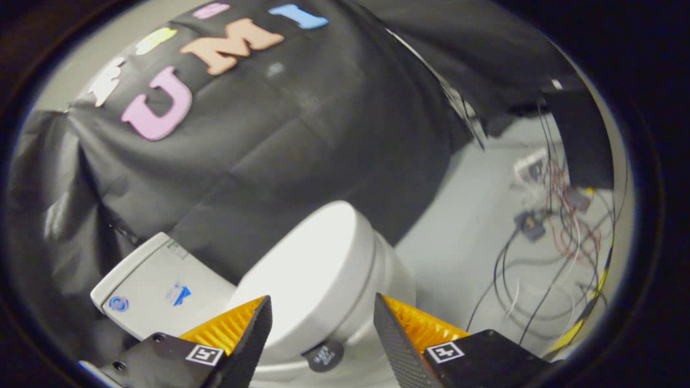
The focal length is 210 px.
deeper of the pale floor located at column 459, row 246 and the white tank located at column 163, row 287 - the pale floor
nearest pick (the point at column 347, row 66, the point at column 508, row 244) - the point at column 508, row 244
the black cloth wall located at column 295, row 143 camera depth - 695 mm
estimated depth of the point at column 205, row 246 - 639 mm
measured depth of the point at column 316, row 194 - 742 mm
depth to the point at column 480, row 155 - 1048 mm
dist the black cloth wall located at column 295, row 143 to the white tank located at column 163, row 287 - 624 mm
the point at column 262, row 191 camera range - 683 mm
